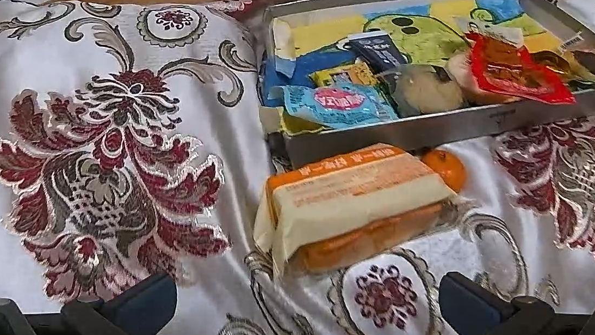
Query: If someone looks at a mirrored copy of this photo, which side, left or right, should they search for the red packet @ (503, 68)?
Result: left
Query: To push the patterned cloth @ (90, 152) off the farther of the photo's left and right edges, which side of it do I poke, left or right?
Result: left
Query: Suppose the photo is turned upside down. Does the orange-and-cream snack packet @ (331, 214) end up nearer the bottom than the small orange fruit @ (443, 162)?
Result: no
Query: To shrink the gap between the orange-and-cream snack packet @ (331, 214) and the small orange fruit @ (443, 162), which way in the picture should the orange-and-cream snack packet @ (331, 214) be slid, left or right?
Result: right
